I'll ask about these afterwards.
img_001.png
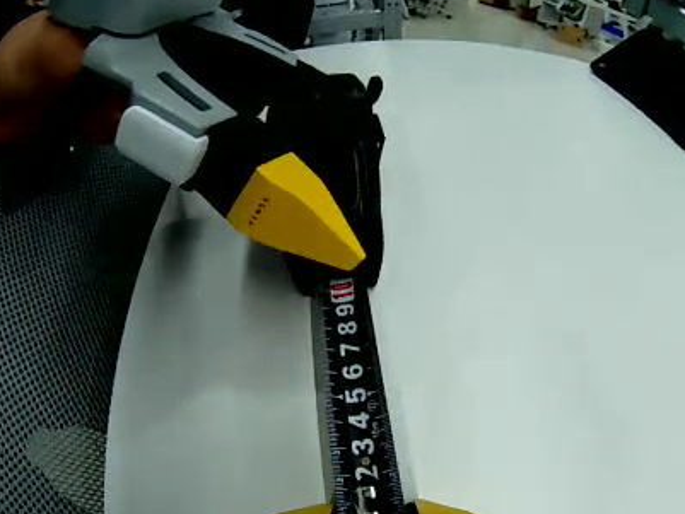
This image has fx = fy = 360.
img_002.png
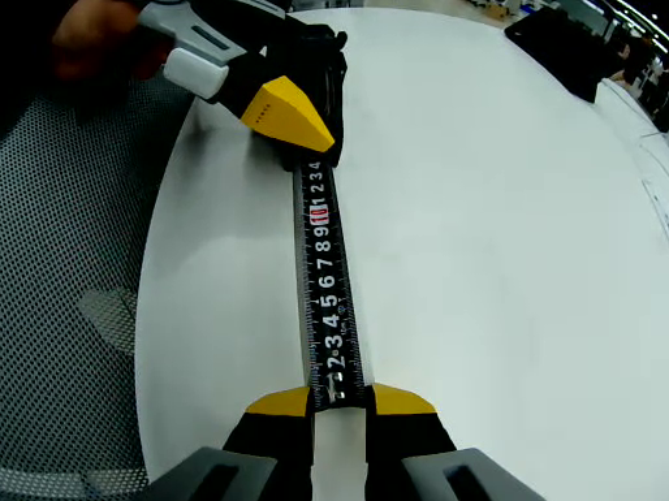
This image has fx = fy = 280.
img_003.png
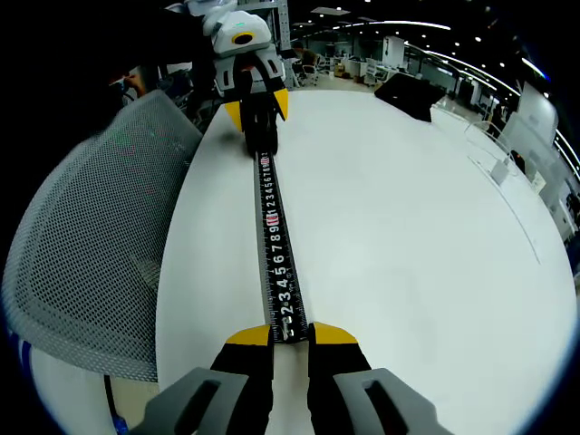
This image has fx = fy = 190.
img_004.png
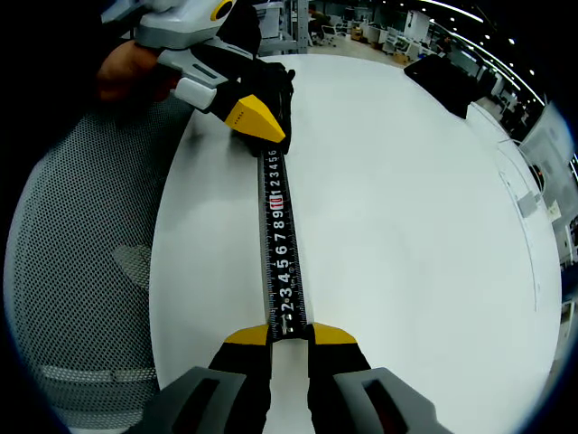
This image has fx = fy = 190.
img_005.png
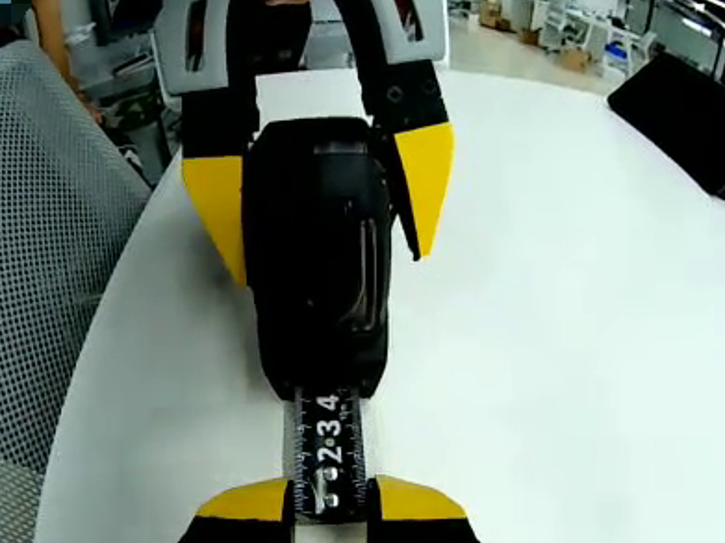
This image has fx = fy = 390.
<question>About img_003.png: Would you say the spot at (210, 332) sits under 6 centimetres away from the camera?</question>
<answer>No.</answer>
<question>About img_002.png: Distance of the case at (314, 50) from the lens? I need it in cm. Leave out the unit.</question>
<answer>14.3</answer>
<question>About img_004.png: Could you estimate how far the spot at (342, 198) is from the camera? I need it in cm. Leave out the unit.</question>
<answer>15.8</answer>
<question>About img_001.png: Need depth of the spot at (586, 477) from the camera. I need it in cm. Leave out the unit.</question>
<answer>10.1</answer>
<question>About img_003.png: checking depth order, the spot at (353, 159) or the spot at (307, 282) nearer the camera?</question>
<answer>spot at (307, 282)</answer>
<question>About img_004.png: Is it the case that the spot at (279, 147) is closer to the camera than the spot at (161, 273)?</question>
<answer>No.</answer>
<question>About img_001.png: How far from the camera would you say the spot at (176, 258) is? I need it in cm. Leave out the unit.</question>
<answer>19.8</answer>
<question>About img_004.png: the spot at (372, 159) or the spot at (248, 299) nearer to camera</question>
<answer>spot at (248, 299)</answer>
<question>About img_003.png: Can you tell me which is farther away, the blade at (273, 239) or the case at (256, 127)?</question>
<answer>case</answer>
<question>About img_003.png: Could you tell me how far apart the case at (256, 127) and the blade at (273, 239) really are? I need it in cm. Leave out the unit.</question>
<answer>17.1</answer>
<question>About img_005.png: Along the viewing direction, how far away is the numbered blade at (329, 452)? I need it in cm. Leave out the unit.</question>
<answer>11.9</answer>
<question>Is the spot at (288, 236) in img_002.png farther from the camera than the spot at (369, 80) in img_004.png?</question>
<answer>No.</answer>
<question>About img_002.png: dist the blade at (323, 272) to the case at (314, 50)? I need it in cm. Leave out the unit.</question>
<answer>14.0</answer>
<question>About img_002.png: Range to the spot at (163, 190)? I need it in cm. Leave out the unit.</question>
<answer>17.7</answer>
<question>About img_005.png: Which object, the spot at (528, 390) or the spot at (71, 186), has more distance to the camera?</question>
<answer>spot at (71, 186)</answer>
